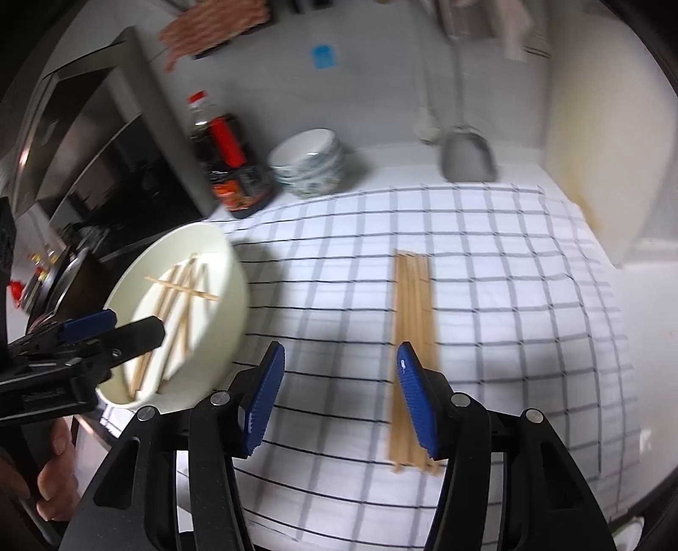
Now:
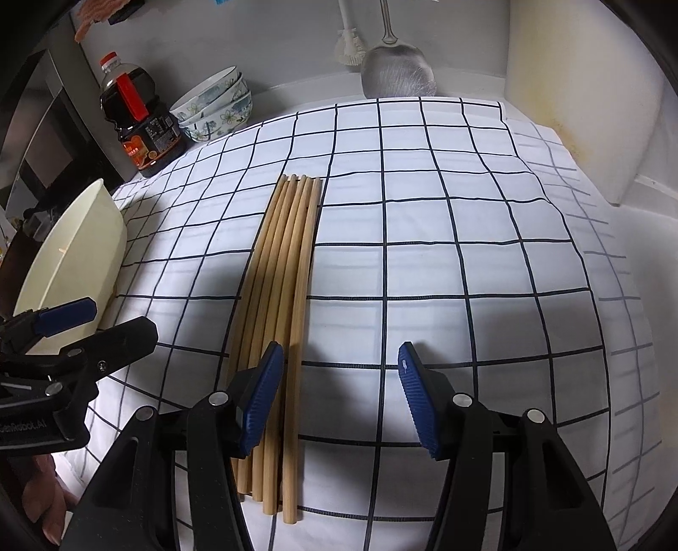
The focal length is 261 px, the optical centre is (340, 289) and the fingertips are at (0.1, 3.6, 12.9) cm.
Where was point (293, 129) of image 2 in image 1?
[391, 204]
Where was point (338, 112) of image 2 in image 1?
[428, 194]
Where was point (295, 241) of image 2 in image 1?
[420, 306]
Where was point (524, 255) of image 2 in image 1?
[553, 317]
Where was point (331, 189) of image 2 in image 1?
[434, 266]
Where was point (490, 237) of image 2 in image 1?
[534, 305]
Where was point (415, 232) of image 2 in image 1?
[492, 302]
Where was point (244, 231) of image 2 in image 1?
[376, 294]
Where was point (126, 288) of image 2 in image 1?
[261, 328]
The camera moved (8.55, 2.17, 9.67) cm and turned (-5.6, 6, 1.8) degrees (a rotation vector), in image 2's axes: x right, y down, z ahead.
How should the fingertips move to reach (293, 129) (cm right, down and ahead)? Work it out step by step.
Match in image 1: (391, 204)
Lens distortion: too large to triangulate
Estimated depth ≈ 24.7 cm
Right of the camera ≈ -5.2 cm
Down from the camera ≈ -17.7 cm
From the fingertips = (right, down, depth) − fingertips = (-5.2, -17.7, 24.7) − (0.1, 3.6, 12.9) = (-5.3, -21.3, 11.8) cm
Between the fingers? no
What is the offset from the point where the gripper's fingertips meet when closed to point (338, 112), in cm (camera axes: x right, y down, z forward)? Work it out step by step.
Match in image 1: (428, 194)
Lens distortion: too large to triangulate
Estimated depth ≈ 24.0 cm
Right of the camera ≈ -0.2 cm
Down from the camera ≈ -19.5 cm
From the fingertips = (right, down, depth) − fingertips = (-0.2, -19.5, 24.0) − (0.1, 3.6, 12.9) = (-0.3, -23.1, 11.1) cm
Between the fingers? no
